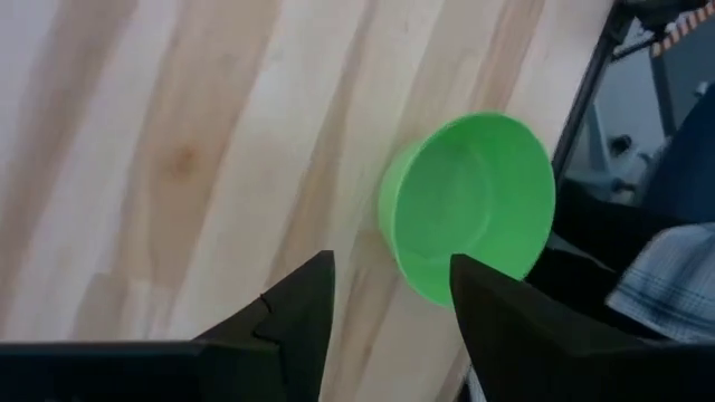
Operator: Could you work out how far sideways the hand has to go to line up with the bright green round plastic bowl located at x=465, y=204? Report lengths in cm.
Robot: right: 6.6cm
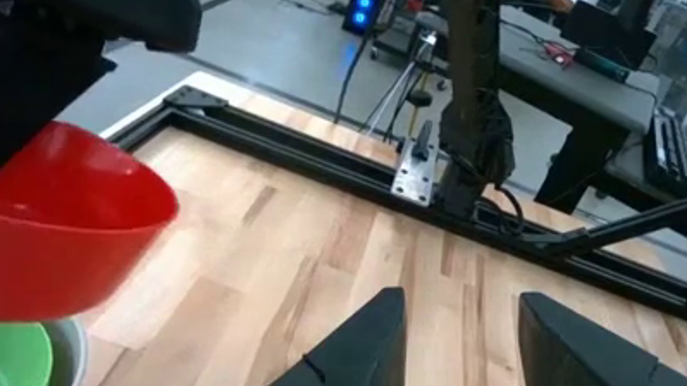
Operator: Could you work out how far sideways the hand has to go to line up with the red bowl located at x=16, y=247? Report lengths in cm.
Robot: left: 12.8cm
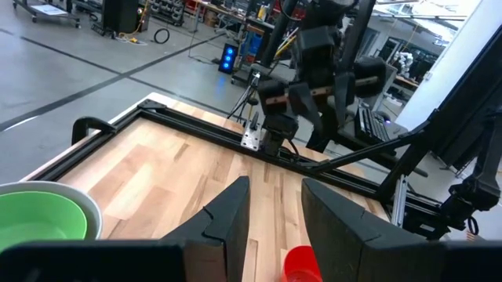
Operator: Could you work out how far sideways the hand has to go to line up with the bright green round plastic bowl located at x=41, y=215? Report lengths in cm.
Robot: left: 28.3cm
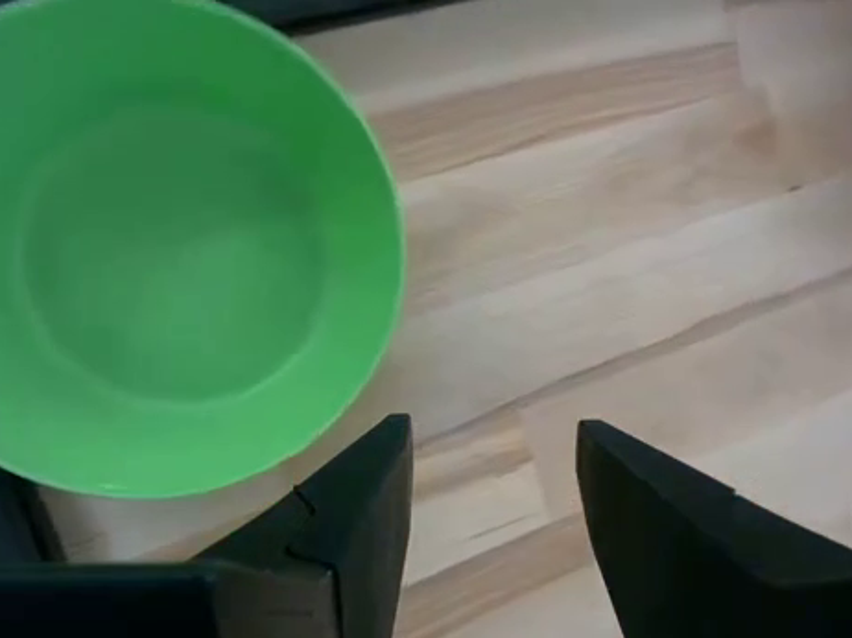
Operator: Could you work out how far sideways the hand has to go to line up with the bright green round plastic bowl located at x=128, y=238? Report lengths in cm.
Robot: left: 10.7cm
